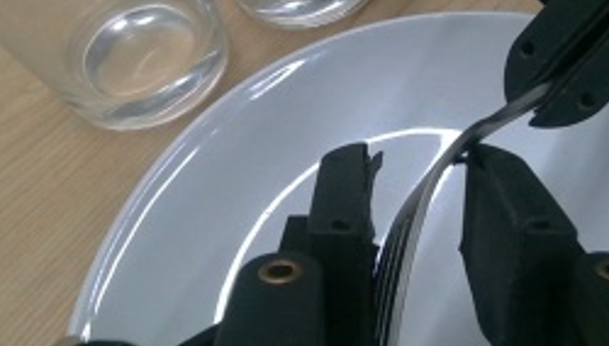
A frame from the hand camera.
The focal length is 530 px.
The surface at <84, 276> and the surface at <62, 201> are 31 millimeters apart.
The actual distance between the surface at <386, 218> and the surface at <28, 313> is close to 113 millimeters.
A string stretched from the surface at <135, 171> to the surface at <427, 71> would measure 105 millimeters.
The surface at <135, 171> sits 190 millimeters from the camera.
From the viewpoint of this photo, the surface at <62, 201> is 190 millimeters away.
